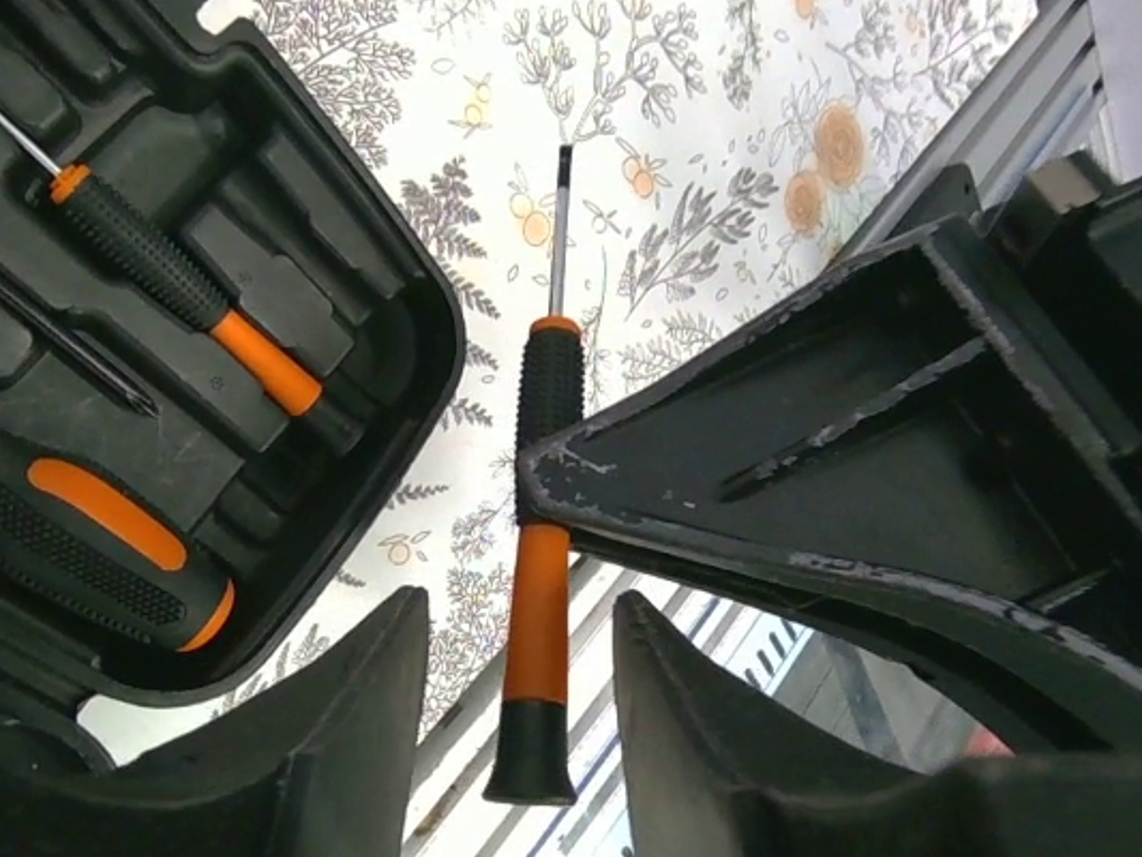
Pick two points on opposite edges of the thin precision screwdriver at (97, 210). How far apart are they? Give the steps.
Real span ≈ 1.3 cm
Edge pixels: (79, 232), (114, 191)
Span in the image = sqrt((114 - 79)^2 + (232 - 191)^2) = 54 px
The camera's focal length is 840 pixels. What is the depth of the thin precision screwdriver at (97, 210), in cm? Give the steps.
Distance = focal length * real span / span in the image = 840 * 1.3 / 54 = 20.2 cm
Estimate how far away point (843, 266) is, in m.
0.140
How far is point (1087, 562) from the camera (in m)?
0.128
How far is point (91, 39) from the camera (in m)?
0.188
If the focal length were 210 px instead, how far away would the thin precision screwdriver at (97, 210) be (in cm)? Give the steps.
Distance = focal length * real span / span in the image = 210 * 1.3 / 54 = 5.1 cm
